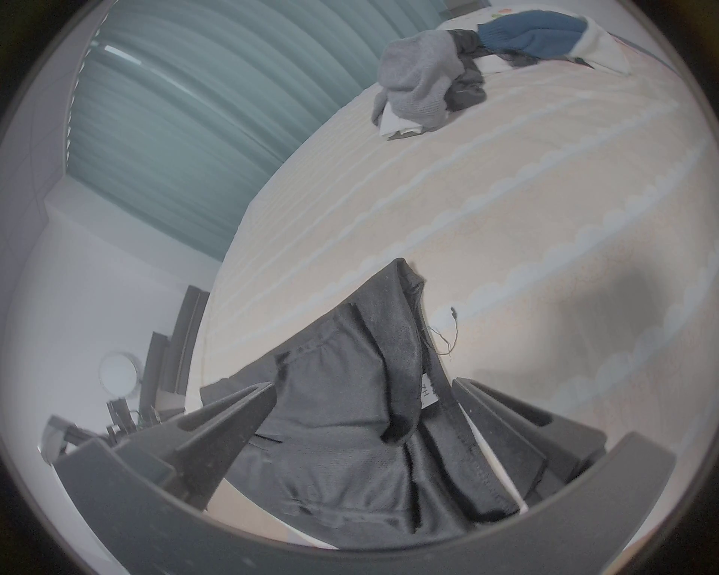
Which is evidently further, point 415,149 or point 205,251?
point 205,251

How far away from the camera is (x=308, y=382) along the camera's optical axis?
0.17 meters

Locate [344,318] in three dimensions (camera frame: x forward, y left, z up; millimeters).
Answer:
(165, 13, -26)

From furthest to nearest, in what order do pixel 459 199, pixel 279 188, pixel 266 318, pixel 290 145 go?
pixel 290 145 > pixel 279 188 > pixel 266 318 > pixel 459 199

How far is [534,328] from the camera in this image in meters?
0.09

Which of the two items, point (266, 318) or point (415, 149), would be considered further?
point (266, 318)

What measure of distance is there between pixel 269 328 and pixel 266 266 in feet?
0.54

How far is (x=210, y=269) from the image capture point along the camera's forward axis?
2.05 metres

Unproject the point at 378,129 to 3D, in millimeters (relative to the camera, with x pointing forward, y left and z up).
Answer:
(331, -39, 328)

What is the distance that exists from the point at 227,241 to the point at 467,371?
248.4 centimetres

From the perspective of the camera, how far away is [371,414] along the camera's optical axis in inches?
4.73

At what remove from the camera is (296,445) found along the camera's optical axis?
0.488ft

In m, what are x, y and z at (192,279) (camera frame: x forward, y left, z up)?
(1.847, 1.962, 0.104)

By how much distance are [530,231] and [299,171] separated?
2.303 ft

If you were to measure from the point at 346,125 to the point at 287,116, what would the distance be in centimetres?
92.5

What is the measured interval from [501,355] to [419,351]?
52 millimetres

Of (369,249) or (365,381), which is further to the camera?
(369,249)

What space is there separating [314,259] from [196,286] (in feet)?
8.01

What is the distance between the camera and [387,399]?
12.1cm

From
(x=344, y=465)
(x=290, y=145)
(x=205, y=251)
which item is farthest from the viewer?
(x=205, y=251)

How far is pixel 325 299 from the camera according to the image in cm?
21.7

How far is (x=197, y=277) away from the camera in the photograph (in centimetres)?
189.8

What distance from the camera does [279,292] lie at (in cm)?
30.2
